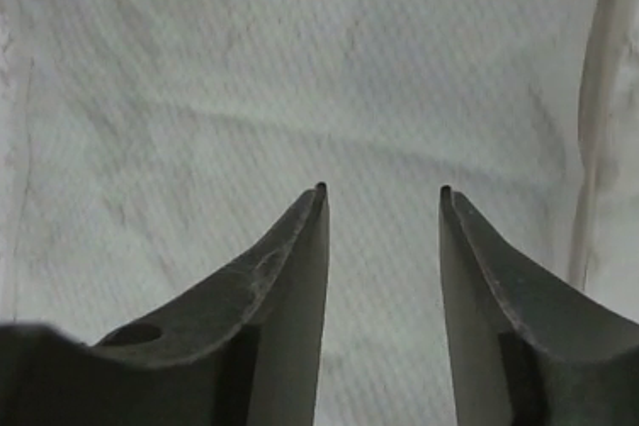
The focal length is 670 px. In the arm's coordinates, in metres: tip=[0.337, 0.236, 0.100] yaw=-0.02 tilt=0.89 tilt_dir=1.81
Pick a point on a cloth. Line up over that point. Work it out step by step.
Cloth: at (245, 33)
Going straight down, the gripper lands at: (460, 170)
Offset right in the image ≈ -0.082 m
Offset up in the image ≈ 0.051 m
Image right, in the arm's axes = (cos(yaw), sin(yaw)) = (cos(-0.02), sin(-0.02)) = (1.000, -0.020)
Image up, in the arm's axes = (-sin(yaw), cos(yaw)) = (0.020, 1.000)
Move = offset right · image right + offset up · image up = -0.082 · (1.000, -0.020) + 0.051 · (0.020, 1.000) = (-0.081, 0.053) m
Goal = tip + move = (0.337, 0.236) + (-0.081, 0.053) = (0.256, 0.289) m
Length of the move = √((-0.081)² + 0.053²) = 0.097 m
Already lined up (within 0.02 m)? 0.097 ≥ 0.02, so no
